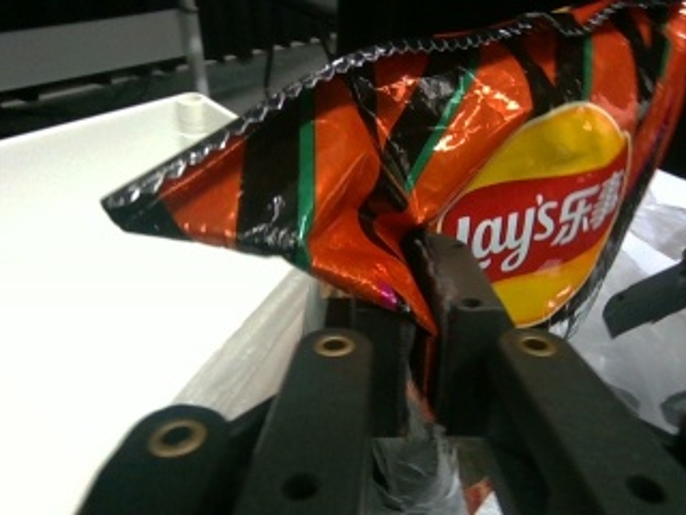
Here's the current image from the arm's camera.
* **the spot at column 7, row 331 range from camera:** 27.5cm
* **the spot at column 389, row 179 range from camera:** 9.4cm
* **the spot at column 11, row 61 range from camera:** 137.4cm
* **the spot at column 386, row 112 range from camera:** 9.3cm
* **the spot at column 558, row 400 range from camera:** 5.9cm
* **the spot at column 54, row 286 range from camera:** 30.3cm
